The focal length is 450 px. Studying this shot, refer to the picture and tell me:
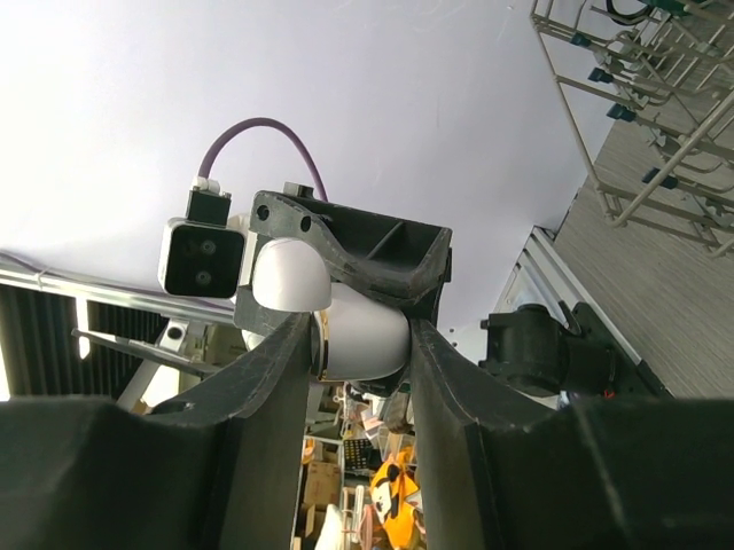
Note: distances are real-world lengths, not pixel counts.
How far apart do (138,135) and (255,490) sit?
72.6cm

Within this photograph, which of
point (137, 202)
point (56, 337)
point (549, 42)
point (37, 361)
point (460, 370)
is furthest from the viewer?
point (56, 337)

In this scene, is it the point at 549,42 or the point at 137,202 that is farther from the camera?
the point at 137,202

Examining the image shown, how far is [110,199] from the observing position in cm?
72.5

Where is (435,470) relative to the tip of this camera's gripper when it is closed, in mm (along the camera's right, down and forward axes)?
(16, 21, -60)

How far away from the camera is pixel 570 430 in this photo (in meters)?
0.038

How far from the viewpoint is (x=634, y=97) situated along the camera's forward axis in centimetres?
43.2

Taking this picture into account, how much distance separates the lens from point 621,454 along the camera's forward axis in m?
0.031

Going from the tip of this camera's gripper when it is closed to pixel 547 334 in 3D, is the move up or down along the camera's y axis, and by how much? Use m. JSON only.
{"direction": "down", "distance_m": 0.044}

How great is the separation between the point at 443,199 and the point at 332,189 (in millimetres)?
180

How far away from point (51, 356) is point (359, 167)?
3.189m

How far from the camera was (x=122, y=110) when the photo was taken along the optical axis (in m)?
0.654

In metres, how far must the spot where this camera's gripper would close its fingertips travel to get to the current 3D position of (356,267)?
0.021

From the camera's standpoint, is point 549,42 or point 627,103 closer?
point 627,103

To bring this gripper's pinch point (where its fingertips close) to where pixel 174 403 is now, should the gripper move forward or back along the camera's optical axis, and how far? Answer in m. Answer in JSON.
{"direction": "back", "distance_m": 0.076}

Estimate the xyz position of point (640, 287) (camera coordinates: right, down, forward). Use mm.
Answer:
(298, 14, 489)

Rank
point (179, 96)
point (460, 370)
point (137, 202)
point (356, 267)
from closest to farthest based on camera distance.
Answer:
point (460, 370) < point (356, 267) < point (179, 96) < point (137, 202)

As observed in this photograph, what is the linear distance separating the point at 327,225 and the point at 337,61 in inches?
19.24

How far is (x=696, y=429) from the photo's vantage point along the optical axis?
0.032 m

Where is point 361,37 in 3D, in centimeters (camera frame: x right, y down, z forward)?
(-1.0, -32.4, 61.0)

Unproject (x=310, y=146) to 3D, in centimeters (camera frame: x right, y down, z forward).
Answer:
(-8.9, -19.6, 68.3)

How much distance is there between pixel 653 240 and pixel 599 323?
0.116 metres

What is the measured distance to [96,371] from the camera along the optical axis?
146.69 inches

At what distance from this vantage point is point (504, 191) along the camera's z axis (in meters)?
0.722

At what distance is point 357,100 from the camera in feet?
2.134

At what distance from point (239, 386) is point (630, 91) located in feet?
1.628
